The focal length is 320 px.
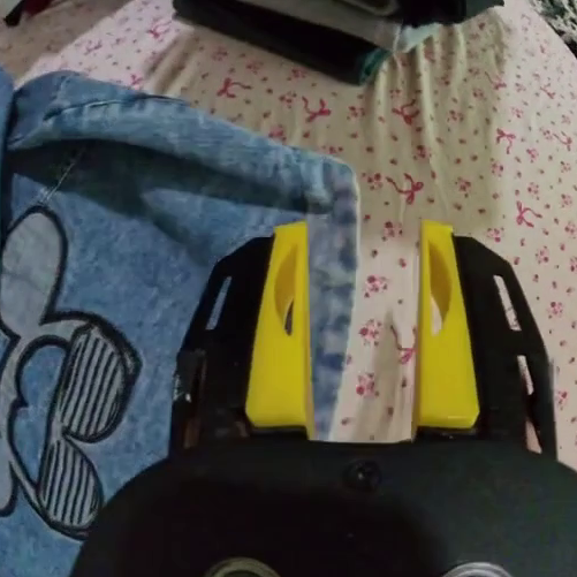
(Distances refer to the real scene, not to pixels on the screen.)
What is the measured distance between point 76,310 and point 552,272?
0.434 m

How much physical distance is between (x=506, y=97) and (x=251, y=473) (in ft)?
1.441

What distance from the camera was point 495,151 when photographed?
27.0 cm

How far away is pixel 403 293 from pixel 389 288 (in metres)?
0.012

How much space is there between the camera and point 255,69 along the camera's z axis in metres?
0.292

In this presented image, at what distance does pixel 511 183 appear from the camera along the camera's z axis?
0.263 meters

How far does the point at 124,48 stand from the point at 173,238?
0.278 meters

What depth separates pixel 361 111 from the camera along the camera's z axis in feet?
0.919

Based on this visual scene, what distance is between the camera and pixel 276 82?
288 mm

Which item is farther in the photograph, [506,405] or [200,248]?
[200,248]

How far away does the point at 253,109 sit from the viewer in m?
0.283

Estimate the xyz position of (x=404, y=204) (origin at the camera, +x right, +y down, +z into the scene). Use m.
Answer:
(0.101, -0.073, 0.262)

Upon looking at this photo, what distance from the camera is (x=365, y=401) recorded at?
0.780ft

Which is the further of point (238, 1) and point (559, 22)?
point (559, 22)

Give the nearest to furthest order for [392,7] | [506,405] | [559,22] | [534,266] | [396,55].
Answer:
[506,405] → [392,7] → [534,266] → [396,55] → [559,22]

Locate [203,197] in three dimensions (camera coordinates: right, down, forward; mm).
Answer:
(-71, -70, 251)

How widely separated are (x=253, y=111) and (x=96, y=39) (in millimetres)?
281

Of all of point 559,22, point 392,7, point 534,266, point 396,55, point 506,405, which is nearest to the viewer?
point 506,405

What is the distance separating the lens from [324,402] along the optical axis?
0.738 feet

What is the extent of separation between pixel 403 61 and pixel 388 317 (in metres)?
0.289

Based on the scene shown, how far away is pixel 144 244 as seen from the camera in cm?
25.3

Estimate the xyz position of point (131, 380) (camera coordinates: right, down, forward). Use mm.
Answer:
(-121, 72, 235)

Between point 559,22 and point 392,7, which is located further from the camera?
point 559,22
